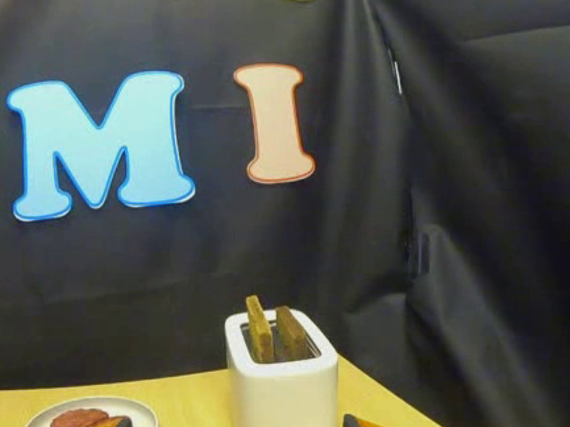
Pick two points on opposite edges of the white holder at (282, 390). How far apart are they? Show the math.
Actual span ≈ 12.2 cm
Opposite edges: (231, 389), (338, 380)
Span in the image = sqrt((338 - 231)^2 + (389 - 380)^2) = 107 px
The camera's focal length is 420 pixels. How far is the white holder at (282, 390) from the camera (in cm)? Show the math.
Distance = focal length * actual span / span in the image = 420 * 12.2 / 107 = 47.9 cm
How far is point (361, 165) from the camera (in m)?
0.985
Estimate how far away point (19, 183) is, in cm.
75.2
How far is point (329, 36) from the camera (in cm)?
96.9
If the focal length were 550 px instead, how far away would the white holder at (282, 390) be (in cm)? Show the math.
Distance = focal length * actual span / span in the image = 550 * 12.2 / 107 = 62.7 cm
